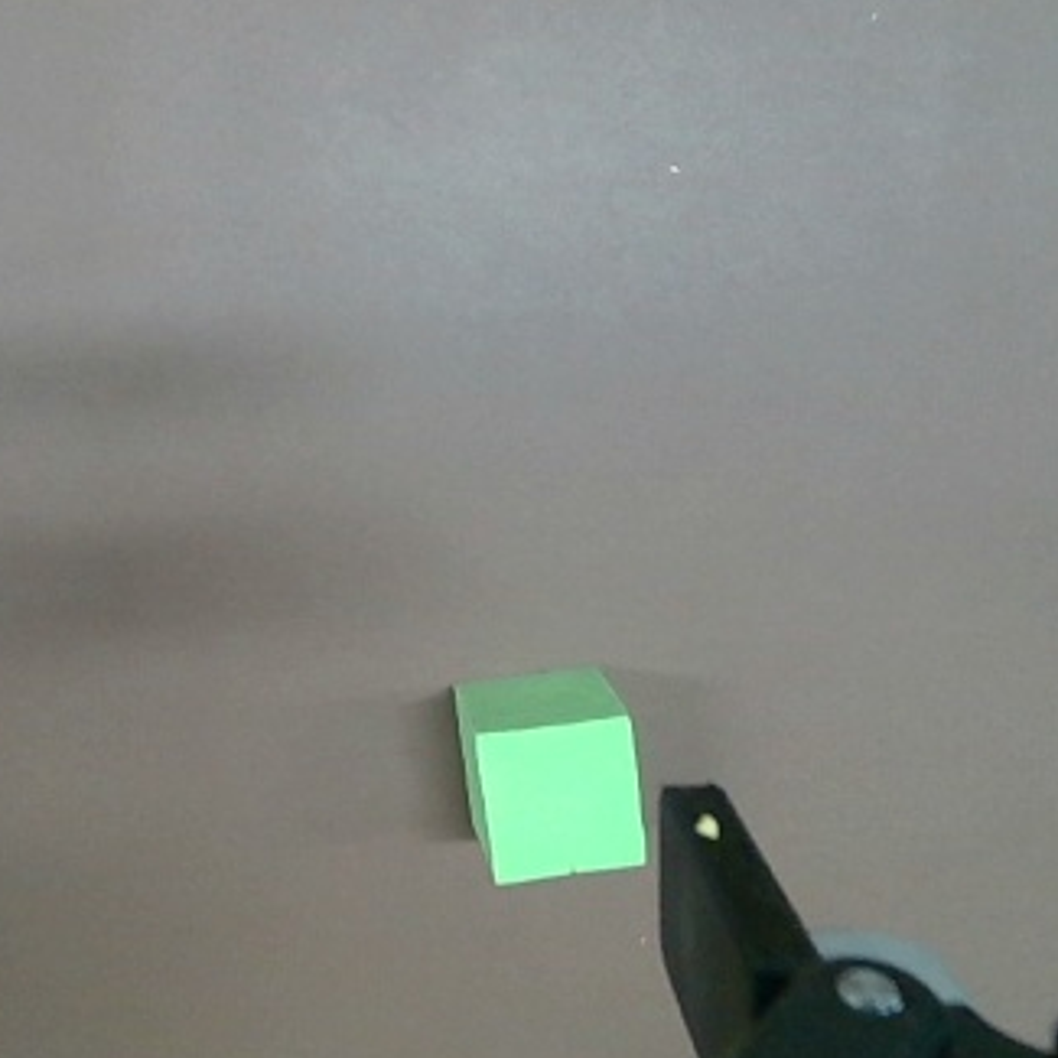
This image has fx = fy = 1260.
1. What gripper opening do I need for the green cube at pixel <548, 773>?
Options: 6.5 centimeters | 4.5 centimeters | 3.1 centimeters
6.5 centimeters
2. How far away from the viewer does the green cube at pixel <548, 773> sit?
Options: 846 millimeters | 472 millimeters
472 millimeters
